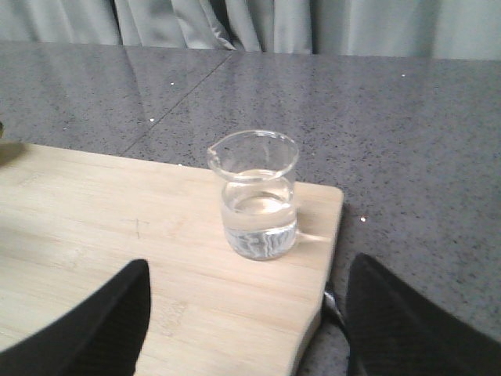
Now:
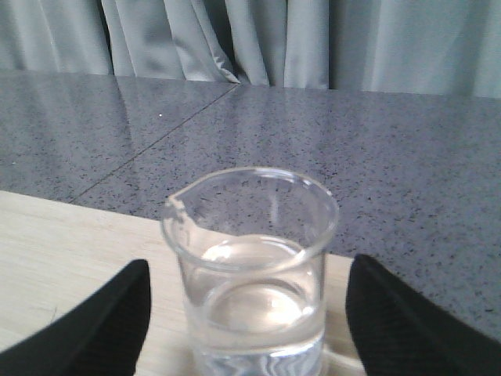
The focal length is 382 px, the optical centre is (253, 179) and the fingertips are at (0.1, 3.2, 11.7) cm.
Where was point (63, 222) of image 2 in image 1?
[124, 169]
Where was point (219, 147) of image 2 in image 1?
[224, 110]
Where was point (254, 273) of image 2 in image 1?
[257, 183]
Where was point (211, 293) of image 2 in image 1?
[235, 200]
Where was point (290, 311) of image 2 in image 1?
[276, 206]
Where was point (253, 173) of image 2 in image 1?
[253, 133]
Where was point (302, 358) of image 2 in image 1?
[285, 234]
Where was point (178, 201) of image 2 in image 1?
[213, 151]
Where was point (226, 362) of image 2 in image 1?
[244, 236]
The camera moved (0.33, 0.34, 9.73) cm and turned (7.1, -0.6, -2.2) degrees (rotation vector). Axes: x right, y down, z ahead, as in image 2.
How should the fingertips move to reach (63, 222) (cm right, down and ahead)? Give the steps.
In image 1: (124, 169)
Lens distortion: small
Corrected for the turn = (124, 169) rotated by (-7.1, 0.6, 2.2) degrees = (128, 212)
Shift in x = 128 - 63 = 65 px
Pixels from centre = 128 - 253 = -125 px
Depth = (focal length * move right - pixels from centre * move ahead) / shift = (382 * 0.33 - (-125) * 9.73) / 65 = (126.06 - (-1216.25)) / 65 = 1342.31 / 65 = 20.7 cm
Right of the camera ≈ -10.2 cm
Down from the camera ≈ 2.3 cm
Offset = (right, down, depth) - fingertips = (-10.2, 2.3, 20.7) - (0.1, 3.2, 11.7) = (-10.3, -0.9, 9.0) cm
If I closed now, would that point be between the fingertips? no
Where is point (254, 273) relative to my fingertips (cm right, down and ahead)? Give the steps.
In image 1: (257, 183)
Lens distortion: small
Corrected for the turn = (257, 183) rotated by (-7.1, 0.6, 2.2) degrees = (260, 231)
Shift in y = 231 - 273 = -42 px
Pixels from centre = 231 - 179 = 52 px
Depth = (focal length * move down - pixels from centre * move ahead) / shift = (382 * 0.34 - 52 * 9.73) / (-42) = (129.88 - 505.96) / (-42) = -376.08 / (-42) = 9.0 cm
Right of the camera = (x - centre x) * depth / focal length = (254 - 253) * 9.0 / 382 = 0.0 cm
Down from the camera = (y - centre y) * depth / focal length = (273 - 179) * 9.0 / 382 = 2.2 cm
Offset = (right, down, depth) - fingertips = (0.0, 2.2, 9.0) - (0.1, 3.2, 11.7) = (-0.1, -1.0, -2.7) cm
If I closed now, would that point be between the fingertips? no
